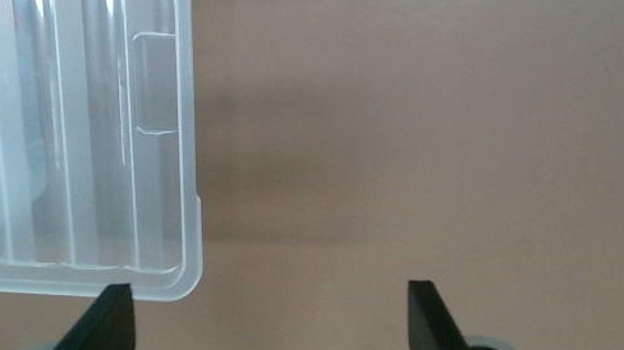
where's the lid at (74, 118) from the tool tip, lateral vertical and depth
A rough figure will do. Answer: Left by 21 centimetres, up by 2 centimetres and forward by 33 centimetres
